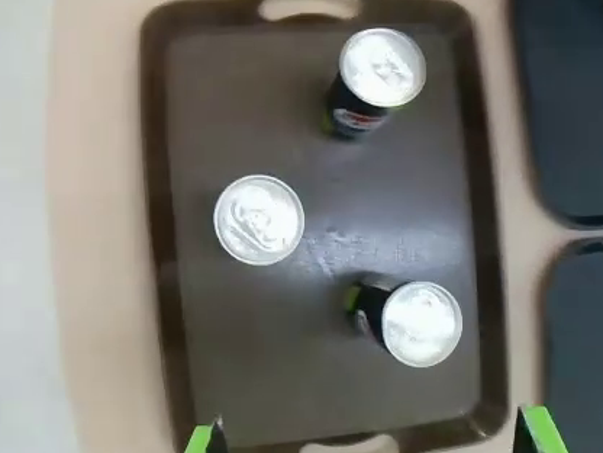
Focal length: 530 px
**Question:** Of the two, the point at (5, 250) and the point at (428, 339), which one is farther back? Answer in a sentence.
**Answer:** The point at (5, 250) is the farther one.

**Question:** In this picture, how far from the camera is the point at (316, 23)? Tell me briefly.
**Answer:** About 43.2 cm.

**Question:** How far away from the viewer does the point at (381, 388) sit? Answer in a sentence.
**Answer:** I'd estimate 42.8 cm.

**Question:** Can you tell how far the point at (260, 47) is from the camera? Answer in a sentence.
**Answer:** That's 42.7 cm.

**Question:** What is the depth value of the point at (10, 115)? Answer in a sentence.
**Answer:** I'd estimate 40.6 cm.

**Question:** How far is the point at (123, 340) from me, looking through this camera? Tell me briefly.
**Answer:** Looks like 41.2 cm.

